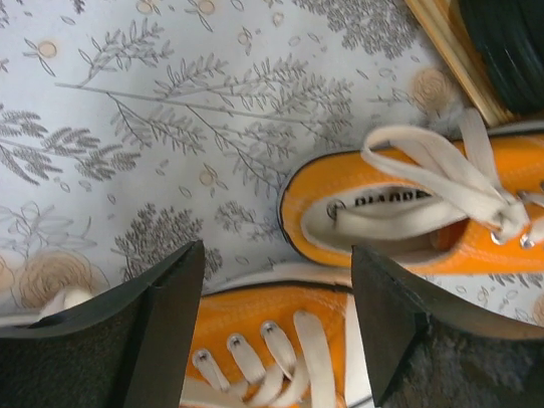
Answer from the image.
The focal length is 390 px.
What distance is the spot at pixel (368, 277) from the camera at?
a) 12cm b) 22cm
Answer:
a
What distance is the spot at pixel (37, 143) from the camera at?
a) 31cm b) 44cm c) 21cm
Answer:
c
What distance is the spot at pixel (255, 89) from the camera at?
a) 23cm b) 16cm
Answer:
a
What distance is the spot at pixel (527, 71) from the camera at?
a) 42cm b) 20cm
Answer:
b
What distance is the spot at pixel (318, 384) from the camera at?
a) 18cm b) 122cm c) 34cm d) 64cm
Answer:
a
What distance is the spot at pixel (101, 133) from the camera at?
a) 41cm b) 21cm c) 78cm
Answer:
b
